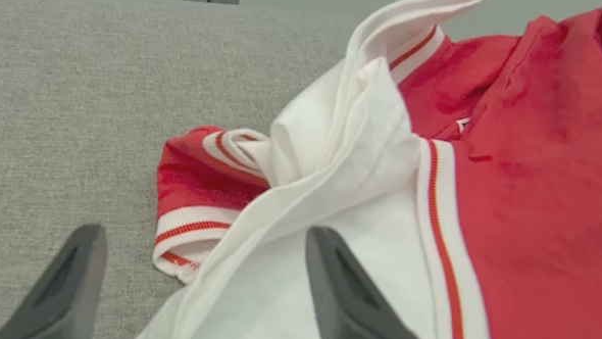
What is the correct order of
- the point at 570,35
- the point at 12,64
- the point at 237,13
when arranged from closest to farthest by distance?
the point at 12,64
the point at 570,35
the point at 237,13

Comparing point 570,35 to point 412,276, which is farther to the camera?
point 570,35

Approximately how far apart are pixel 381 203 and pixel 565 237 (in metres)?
0.067

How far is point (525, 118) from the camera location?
0.243 m

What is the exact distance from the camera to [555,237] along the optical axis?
0.199m

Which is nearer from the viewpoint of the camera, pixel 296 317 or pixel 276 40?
pixel 296 317

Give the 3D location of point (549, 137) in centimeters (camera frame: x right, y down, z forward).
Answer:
(10.2, -1.3, 23.3)

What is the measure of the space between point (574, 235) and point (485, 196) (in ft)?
0.107

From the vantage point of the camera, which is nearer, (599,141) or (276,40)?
(599,141)

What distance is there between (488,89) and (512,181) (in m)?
0.064

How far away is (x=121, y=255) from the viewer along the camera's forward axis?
0.159 metres

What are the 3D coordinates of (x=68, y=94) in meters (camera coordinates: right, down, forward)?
(-0.107, -0.036, 0.218)

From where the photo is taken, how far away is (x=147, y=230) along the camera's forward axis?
0.170 metres

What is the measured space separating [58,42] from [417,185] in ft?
0.645

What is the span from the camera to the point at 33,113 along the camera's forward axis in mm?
201

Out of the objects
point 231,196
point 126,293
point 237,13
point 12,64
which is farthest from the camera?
point 237,13

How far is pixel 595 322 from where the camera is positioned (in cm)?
18.0

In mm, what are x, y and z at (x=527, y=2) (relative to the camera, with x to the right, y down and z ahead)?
(320, -239, 813)

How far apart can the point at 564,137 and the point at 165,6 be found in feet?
0.787

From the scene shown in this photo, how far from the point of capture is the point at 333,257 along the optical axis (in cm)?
9.5

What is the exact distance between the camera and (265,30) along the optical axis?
1.072 ft

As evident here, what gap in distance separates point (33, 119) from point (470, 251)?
181mm

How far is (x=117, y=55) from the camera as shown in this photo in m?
0.256
